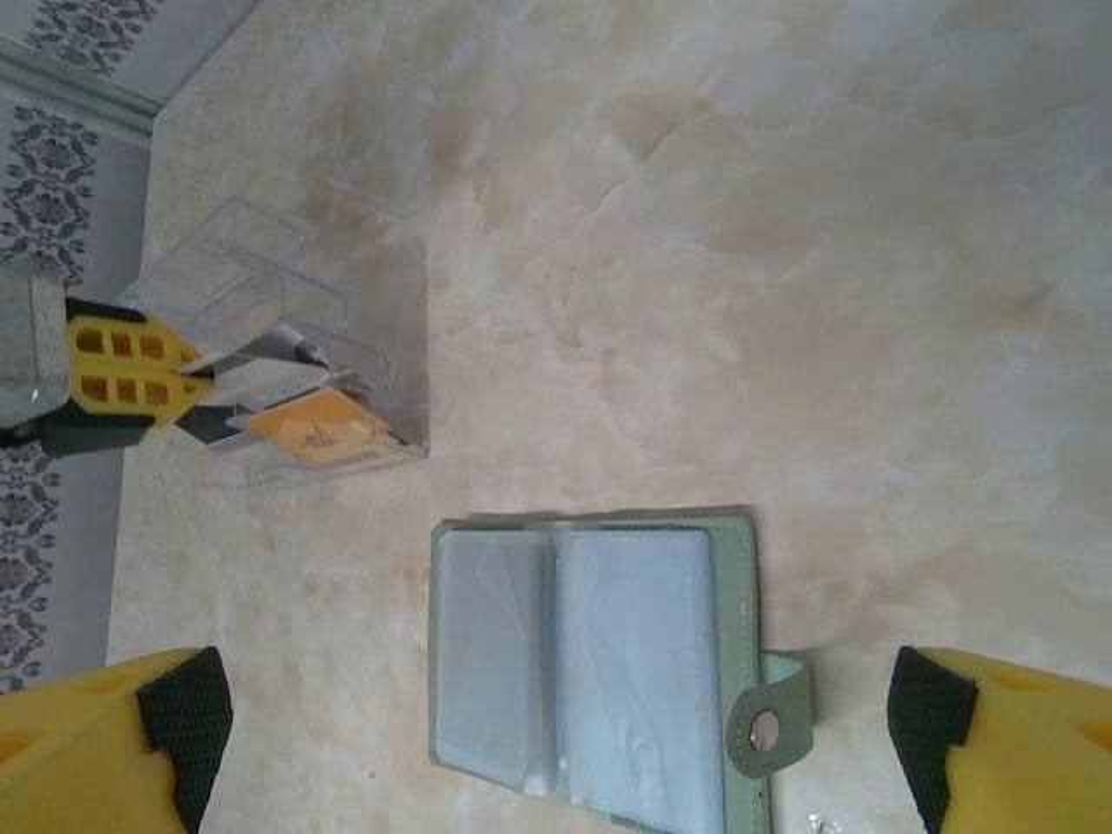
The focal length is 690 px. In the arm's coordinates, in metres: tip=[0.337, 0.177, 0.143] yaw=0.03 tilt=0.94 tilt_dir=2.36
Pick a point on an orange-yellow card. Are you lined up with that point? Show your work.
Orange-yellow card: pixel (322, 426)
Where the gripper would land, going straight down: (883, 610)
Offset right in the picture ≈ -0.243 m
Offset up in the picture ≈ 0.075 m
Picture right, in the arm's axes = (cos(yaw), sin(yaw)) = (cos(0.03), sin(0.03)) = (1.000, 0.030)
Picture up, in the arm's axes = (-sin(yaw), cos(yaw)) = (-0.030, 1.000)
Move = offset right * picture right + offset up * picture up = -0.243 * (1.000, 0.030) + 0.075 * (-0.030, 1.000) = (-0.245, 0.068) m
Goal = tip + move = (0.337, 0.177) + (-0.245, 0.068) = (0.092, 0.245) m
Distance to move = sqrt((-0.245)^2 + 0.068^2) = 0.254 m
Lined up (within 0.02 m)? 0.254 >= 0.02, so no
